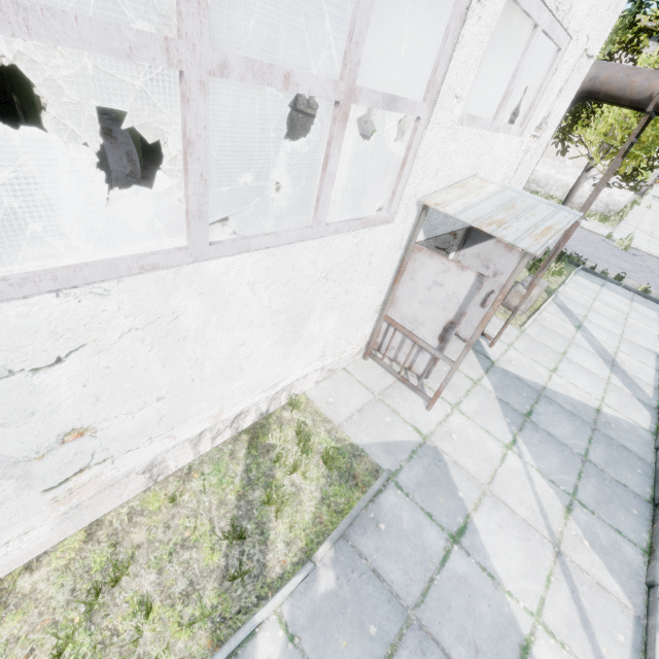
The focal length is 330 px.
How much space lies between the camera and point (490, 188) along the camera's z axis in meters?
4.81

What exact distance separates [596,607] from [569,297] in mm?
9644

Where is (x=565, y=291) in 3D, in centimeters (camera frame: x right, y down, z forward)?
(803, -128, 1120)

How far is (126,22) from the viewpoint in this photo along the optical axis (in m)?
14.5

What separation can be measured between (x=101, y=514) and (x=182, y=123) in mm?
3743

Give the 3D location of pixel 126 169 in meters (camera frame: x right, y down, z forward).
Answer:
(-4.67, -3.67, 7.56)

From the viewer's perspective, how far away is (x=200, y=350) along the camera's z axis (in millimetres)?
3064

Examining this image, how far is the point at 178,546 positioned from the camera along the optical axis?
3.36 meters

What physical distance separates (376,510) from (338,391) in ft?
6.15

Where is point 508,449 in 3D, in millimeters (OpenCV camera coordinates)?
(2872, 1928, 5297)

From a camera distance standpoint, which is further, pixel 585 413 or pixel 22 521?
pixel 585 413

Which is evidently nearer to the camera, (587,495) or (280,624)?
(280,624)

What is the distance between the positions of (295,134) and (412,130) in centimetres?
923

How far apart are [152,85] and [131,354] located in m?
12.7

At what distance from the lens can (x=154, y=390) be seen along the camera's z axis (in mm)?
2943

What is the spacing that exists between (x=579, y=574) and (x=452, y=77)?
19.4 ft

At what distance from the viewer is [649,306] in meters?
11.9

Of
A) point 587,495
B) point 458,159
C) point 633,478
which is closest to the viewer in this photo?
point 458,159

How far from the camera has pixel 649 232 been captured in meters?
24.0

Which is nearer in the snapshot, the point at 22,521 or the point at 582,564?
the point at 22,521

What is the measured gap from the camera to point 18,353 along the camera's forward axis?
197 centimetres

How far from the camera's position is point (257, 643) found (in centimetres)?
294

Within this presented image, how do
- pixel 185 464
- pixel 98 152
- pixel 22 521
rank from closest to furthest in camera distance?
pixel 22 521
pixel 185 464
pixel 98 152
